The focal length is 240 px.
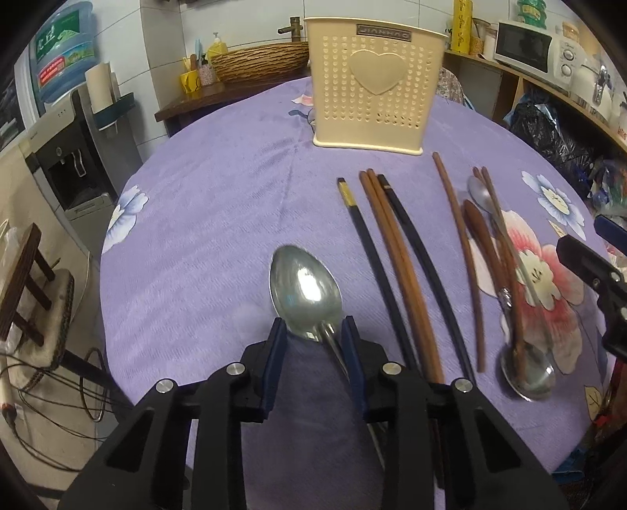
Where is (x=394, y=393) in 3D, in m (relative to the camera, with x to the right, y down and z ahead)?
(0.027, 0.043, 0.069)

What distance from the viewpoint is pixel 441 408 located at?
6.2 centimetres

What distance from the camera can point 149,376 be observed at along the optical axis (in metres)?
0.107

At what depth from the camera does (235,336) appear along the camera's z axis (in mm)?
125

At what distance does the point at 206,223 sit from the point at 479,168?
1.047 feet

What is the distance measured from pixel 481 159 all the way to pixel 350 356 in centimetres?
33.0

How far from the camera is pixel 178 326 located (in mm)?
128

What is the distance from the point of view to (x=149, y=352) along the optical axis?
11.6 cm

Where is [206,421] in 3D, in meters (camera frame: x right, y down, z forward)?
(-0.030, 0.044, 0.052)

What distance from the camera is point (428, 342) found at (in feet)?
0.381

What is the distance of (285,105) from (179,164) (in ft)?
0.755

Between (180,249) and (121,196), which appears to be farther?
(121,196)

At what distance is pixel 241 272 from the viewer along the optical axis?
15.2cm

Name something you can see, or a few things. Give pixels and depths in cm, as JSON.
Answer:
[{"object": "purple flowered tablecloth", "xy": [196, 220], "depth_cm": 18.5}, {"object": "cream perforated plastic utensil holder", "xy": [372, 82], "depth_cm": 18.5}, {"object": "shiny metal spoon", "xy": [306, 290], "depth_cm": 12.7}]

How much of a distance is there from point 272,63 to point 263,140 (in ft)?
1.972

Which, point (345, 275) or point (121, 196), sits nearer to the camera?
point (345, 275)

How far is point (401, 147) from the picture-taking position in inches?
9.68

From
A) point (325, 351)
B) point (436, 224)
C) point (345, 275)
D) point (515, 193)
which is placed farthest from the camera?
point (515, 193)
